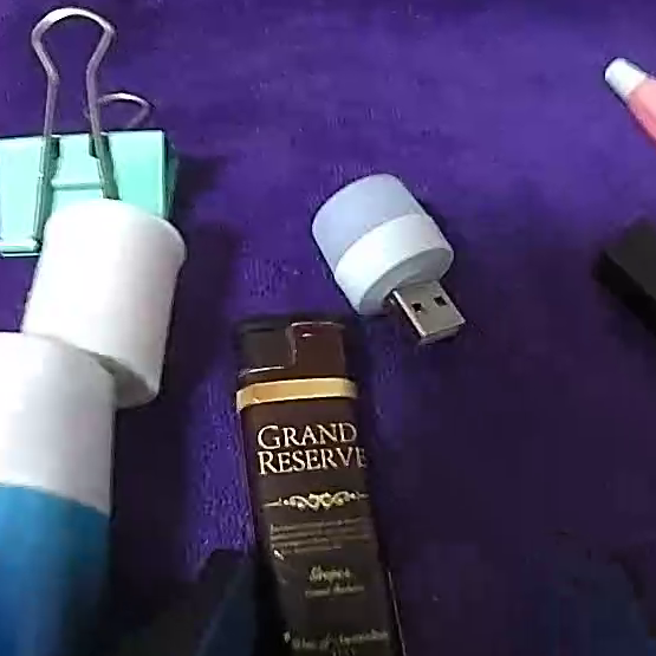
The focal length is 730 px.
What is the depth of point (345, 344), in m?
0.138
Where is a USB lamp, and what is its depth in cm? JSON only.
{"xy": [381, 252], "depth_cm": 13.5}
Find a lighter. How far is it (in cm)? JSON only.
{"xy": [323, 518], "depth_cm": 12.2}
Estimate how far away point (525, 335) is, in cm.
15.6
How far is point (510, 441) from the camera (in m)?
0.144
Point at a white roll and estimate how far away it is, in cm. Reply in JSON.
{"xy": [102, 300], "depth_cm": 11.5}
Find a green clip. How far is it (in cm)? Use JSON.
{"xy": [83, 174], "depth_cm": 13.8}
